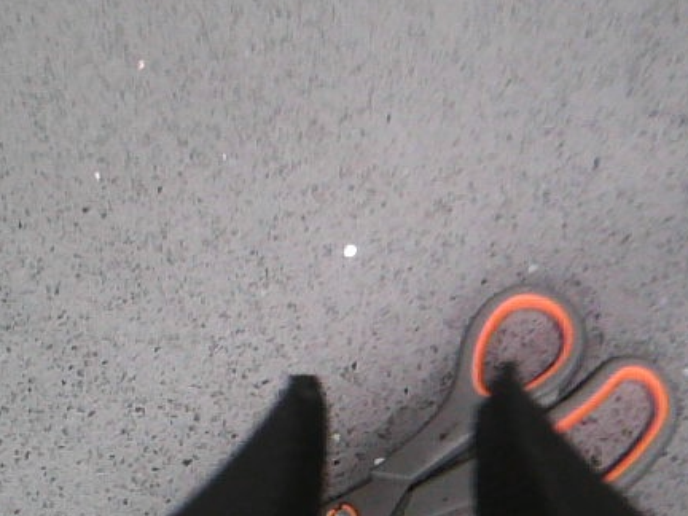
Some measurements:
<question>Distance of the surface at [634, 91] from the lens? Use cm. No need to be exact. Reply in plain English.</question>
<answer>32 cm.</answer>
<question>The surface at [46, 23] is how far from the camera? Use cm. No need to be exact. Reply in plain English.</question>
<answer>Maybe 38 cm.</answer>
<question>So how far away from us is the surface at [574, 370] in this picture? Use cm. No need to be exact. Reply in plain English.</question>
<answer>Estimated at 27 cm.</answer>
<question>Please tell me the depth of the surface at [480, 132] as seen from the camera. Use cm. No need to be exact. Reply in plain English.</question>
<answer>I'd estimate 33 cm.</answer>
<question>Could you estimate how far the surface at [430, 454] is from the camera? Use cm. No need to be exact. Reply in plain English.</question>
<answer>Approximately 27 cm.</answer>
